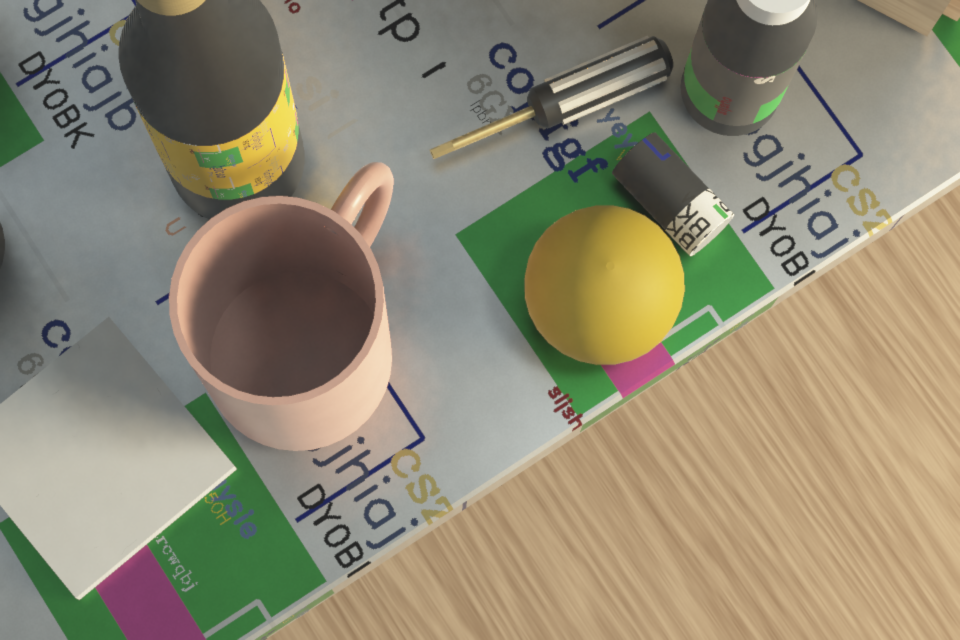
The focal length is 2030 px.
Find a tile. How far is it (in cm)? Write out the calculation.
Location: (100, 458)
Opposite edges: (14, 522), (171, 392)
Size in pixels = sqrt((171 - 14)^2 + (522 - 392)^2) = 204 px
Real size ≈ 8.4 cm
Distance = focal length * real size / size in pixels = 2030 * 8.4 / 204 = 83.6 cm
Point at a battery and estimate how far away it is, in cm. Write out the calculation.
Location: (672, 193)
Opposite edges: (630, 149), (714, 237)
Size in pixels = sqrt((714 - 630)^2 + (237 - 149)^2) = 122 px
Real size ≈ 5.2 cm
Distance = focal length * real size / size in pixels = 2030 * 5.2 / 122 = 86.5 cm
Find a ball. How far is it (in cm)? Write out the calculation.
Location: (604, 285)
Opposite edges: (568, 214), (639, 355)
Size in pixels = sqrt((639 - 568)^2 + (355 - 214)^2) = 158 px
Real size ≈ 6.5 cm
Distance = focal length * real size / size in pixels = 2030 * 6.5 / 158 = 83.5 cm
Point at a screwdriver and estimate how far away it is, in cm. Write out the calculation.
Location: (583, 89)
Opposite edges: (431, 154), (669, 52)
Size in pixels = sqrt((669 - 431)^2 + (154 - 52)^2) = 259 px
Real size ≈ 11.3 cm
Distance = focal length * real size / size in pixels = 2030 * 11.3 / 259 = 88.6 cm
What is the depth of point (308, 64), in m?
0.901
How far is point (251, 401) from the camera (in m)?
0.754
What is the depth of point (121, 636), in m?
0.847
